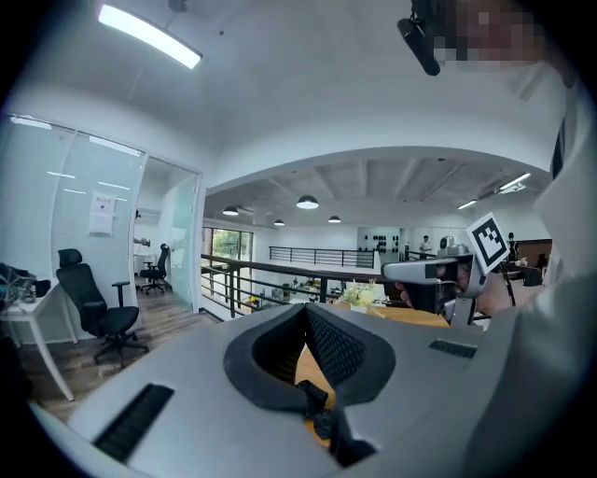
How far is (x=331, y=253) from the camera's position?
7785 mm

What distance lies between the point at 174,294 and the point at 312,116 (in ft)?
12.950

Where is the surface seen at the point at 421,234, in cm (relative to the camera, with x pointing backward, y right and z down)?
(-648.7, 683.6, -13.2)

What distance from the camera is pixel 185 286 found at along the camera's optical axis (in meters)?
2.038

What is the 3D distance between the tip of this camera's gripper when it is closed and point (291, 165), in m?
1.725

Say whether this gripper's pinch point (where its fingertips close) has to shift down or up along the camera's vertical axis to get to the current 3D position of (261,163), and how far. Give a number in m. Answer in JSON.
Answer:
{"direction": "up", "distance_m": 1.021}

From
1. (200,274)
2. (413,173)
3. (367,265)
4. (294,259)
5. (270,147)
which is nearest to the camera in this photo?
(270,147)

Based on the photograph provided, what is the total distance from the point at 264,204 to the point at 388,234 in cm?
716.0

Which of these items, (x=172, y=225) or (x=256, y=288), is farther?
(x=256, y=288)

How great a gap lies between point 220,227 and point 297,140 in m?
5.418

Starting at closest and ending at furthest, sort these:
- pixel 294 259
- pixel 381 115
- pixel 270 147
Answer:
pixel 381 115 → pixel 270 147 → pixel 294 259

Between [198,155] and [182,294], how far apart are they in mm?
2536

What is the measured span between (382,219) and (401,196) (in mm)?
1458

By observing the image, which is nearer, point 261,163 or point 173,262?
point 261,163

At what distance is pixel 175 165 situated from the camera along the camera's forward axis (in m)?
1.612

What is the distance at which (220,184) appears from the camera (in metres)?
2.064

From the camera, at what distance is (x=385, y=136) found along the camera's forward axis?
1.075 meters

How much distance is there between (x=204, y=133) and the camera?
6.229ft

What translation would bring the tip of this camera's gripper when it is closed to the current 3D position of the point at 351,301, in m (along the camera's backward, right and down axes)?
(-0.459, 0.219, 0.229)

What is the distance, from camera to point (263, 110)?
1766 mm

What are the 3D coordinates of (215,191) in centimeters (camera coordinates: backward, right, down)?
(-235.0, -159.2, -85.3)

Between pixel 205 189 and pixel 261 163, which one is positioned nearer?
pixel 261 163

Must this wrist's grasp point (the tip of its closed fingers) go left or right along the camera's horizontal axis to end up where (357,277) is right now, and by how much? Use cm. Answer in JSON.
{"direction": "right", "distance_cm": 55.3}

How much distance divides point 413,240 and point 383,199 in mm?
3093

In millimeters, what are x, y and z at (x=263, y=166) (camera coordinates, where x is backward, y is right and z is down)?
(-1679, -467, -913)

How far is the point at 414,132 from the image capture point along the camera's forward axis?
3.103ft

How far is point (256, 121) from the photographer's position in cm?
181.8
